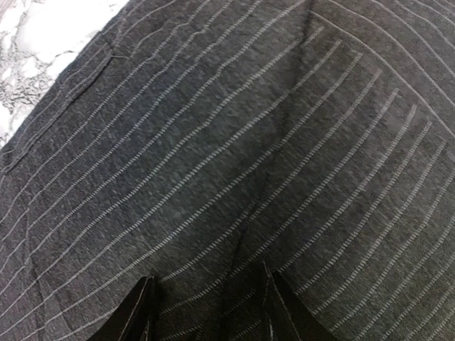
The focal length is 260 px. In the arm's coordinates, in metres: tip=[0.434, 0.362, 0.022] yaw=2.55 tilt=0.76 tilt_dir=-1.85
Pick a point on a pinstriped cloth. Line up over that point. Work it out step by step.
Pinstriped cloth: pixel (248, 119)
Spot straight below the gripper: (206, 288)
Gap right in the picture ≈ 0.019 m
Gap up in the picture ≈ 0.065 m
Picture right, in the arm's axes = (cos(yaw), sin(yaw)) = (cos(2.55), sin(2.55)) = (-0.830, 0.558)
Picture up, in the arm's axes = (-sin(yaw), cos(yaw)) = (-0.558, -0.830)
Move = gap right × picture right + gap up × picture up = 0.019 × (-0.830, 0.558) + 0.065 × (-0.558, -0.830) = (-0.052, -0.043) m
New position = tip + move = (0.434, 0.362) + (-0.052, -0.043) = (0.382, 0.319) m
Length of the move = √((-0.052)² + (-0.043)²) = 0.067 m
Lined up to begin with (within 0.02 m)? 0.067 ≥ 0.02, so no
